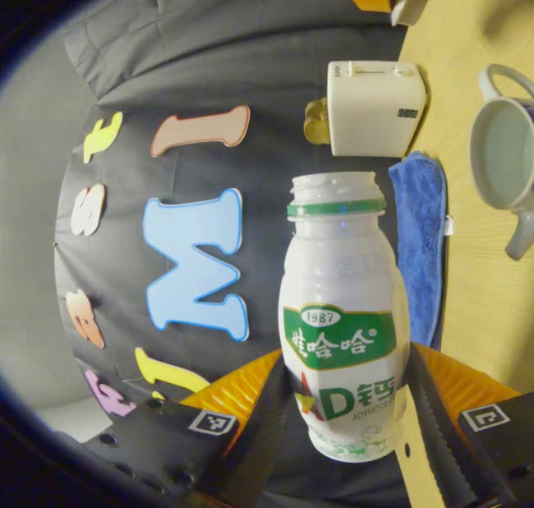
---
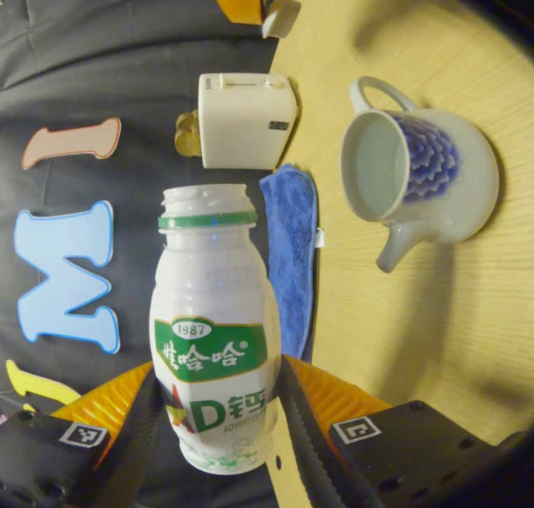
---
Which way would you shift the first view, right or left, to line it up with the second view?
Left
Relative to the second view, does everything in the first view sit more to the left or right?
Right
